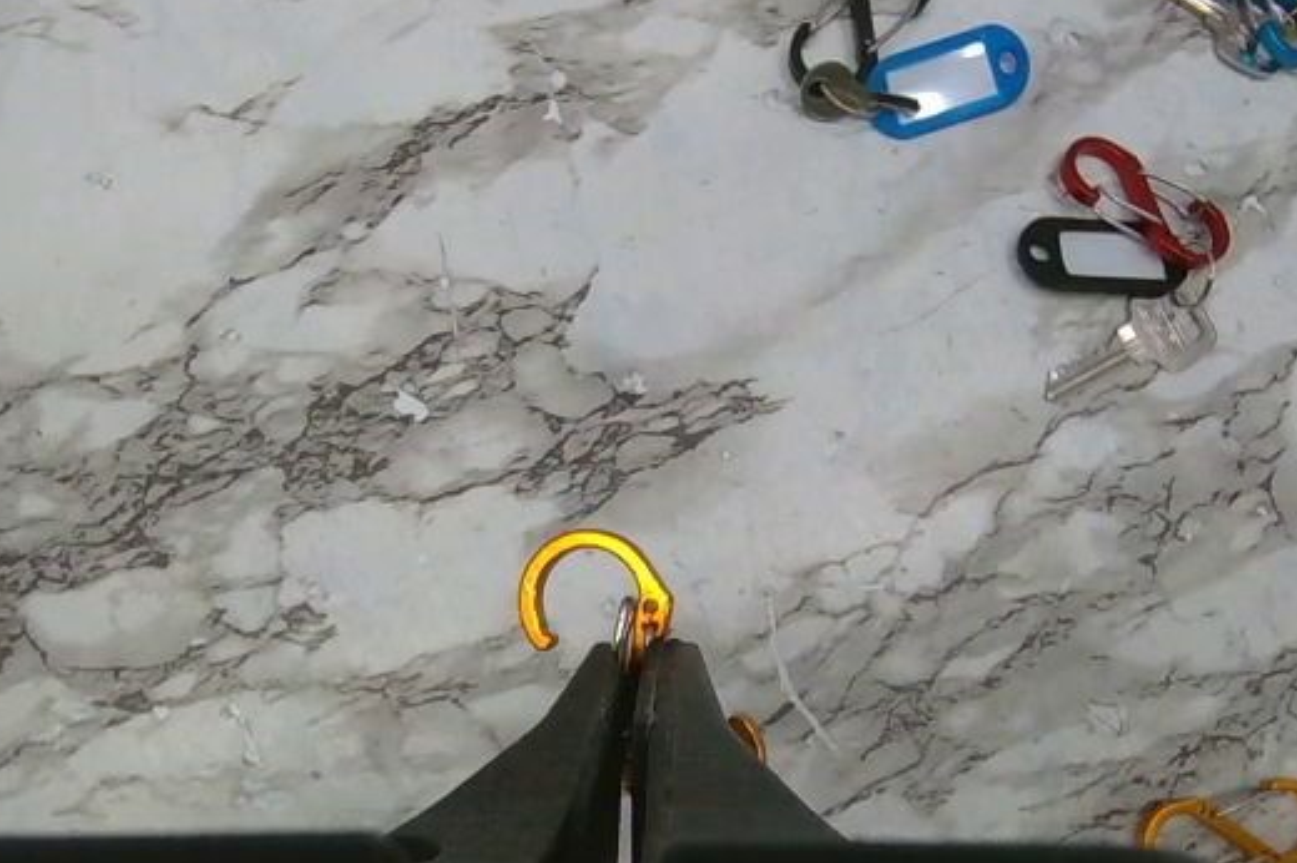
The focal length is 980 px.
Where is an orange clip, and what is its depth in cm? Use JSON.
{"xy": [1213, 816], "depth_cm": 24.4}
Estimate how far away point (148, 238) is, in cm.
23.7
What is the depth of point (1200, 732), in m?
0.252
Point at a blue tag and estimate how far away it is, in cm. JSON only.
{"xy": [969, 76], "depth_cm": 26.4}
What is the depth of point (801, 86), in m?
0.255
